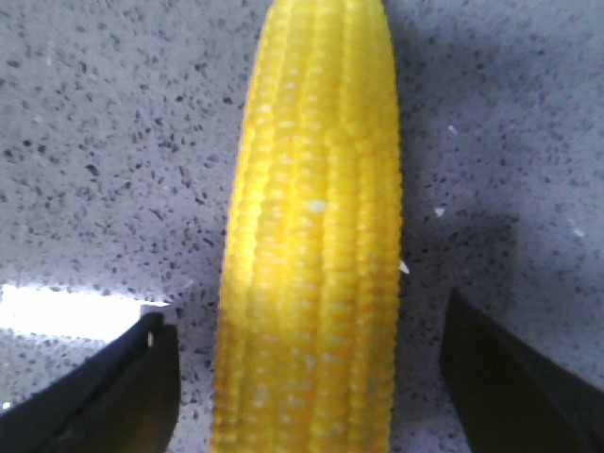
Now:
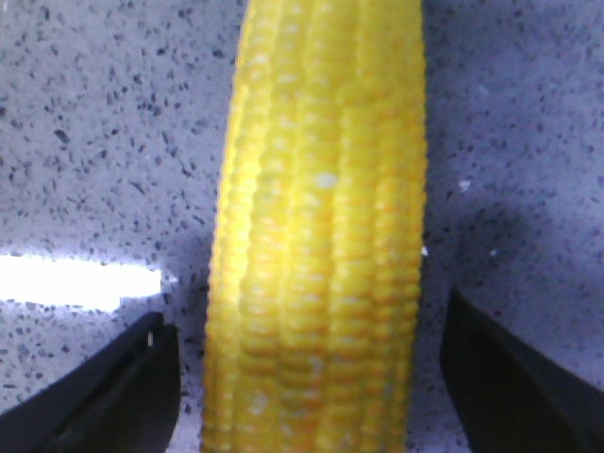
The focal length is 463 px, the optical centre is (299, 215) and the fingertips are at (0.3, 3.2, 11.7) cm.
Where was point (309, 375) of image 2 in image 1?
[303, 370]
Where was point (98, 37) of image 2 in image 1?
[127, 86]
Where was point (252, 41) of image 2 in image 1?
[258, 94]
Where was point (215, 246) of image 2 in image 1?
[225, 263]
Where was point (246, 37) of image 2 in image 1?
[253, 90]
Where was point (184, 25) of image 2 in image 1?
[199, 77]
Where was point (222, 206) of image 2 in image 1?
[231, 228]
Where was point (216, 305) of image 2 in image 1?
[225, 312]
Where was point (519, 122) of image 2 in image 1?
[484, 157]
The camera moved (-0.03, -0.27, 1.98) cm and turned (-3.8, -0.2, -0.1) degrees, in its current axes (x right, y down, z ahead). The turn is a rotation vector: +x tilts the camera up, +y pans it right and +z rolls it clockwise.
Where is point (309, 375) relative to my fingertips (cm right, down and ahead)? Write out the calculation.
In image 1: (303, 370)
Lens distortion: small
Without the rotation = (303, 370) rotated by (3.8, 0.2, 0.1) degrees = (304, 337)
Parallax in y = 337 − 375 = -38 px
Pixels from centre = 337 − 215 = 122 px
Depth = (focal length × move down − pixels from centre × move ahead) ÷ parallax = (463 × (-0.27) − 122 × 1.98) ÷ (-38) = (-125.01 − 241.56) ÷ (-38) = -366.57 ÷ (-38) = 9.6 cm
Right of the camera = (x − centre x) × depth ÷ focal length = (309 − 299) × 9.6 ÷ 463 = 0.2 cm
Down from the camera = (y − centre y) × depth ÷ focal length = (375 − 215) × 9.6 ÷ 463 = 3.3 cm
From the fingertips = (right, down, depth) − fingertips = (0.2, 3.3, 9.6) − (0.3, 3.2, 11.7) = (-0.1, 0.1, -2.1) cm
Is that point where the fingertips would close? yes
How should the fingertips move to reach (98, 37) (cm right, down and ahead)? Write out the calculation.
In image 1: (127, 86)
Lens distortion: small
Without the rotation = (127, 86) rotated by (3.8, 0.2, 0.1) degrees = (125, 52)
Parallax in x = 125 − 98 = 27 px
Pixels from centre = 125 − 299 = -174 px
Depth = (focal length × move right − pixels from centre × move ahead) ÷ parallax = (463 × (-0.03) − (-174) × 1.98) ÷ 27 = (-13.89 − (-344.52)) ÷ 27 = 330.63 ÷ 27 = 12.2 cm
Right of the camera = (x − centre x) × depth ÷ focal length = (98 − 299) × 12.2 ÷ 463 = -5.3 cm
Down from the camera = (y − centre y) × depth ÷ focal length = (37 − 215) × 12.2 ÷ 463 = -4.7 cm
From the fingertips = (right, down, depth) − fingertips = (-5.3, -4.7, 12.2) − (0.3, 3.2, 11.7) = (-5.6, -7.9, 0.5) cm
Is that point where the fingertips would close? no
